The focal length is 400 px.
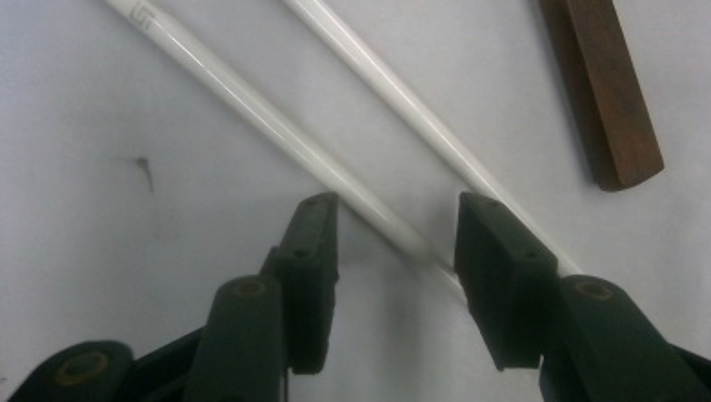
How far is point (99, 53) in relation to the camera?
0.100 m

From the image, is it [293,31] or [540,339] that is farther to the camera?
[293,31]

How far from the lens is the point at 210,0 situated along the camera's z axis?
0.328 ft

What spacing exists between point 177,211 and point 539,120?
104mm

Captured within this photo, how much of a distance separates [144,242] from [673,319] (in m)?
0.161

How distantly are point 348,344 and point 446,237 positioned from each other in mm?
43

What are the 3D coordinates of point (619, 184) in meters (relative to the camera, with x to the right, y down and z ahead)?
(0.071, -0.004, 0.105)

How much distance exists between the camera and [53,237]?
0.107 meters

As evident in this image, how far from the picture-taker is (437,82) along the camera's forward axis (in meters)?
0.107

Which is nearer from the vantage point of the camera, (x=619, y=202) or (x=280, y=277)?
(x=280, y=277)

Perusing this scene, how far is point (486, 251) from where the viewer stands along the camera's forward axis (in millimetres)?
78

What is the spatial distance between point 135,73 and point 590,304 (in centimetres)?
11.3

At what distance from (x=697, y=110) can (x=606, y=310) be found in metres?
0.093

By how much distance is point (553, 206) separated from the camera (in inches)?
4.52

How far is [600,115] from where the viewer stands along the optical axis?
10.1cm

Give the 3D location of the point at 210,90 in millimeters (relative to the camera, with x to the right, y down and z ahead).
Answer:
(-38, -29, 104)

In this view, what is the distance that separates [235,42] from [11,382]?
11.3 centimetres

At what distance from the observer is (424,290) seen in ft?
0.381

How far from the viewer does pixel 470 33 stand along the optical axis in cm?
10.6

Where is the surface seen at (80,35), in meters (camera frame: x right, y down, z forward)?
(-0.069, -0.042, 0.099)

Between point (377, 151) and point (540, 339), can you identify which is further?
point (377, 151)
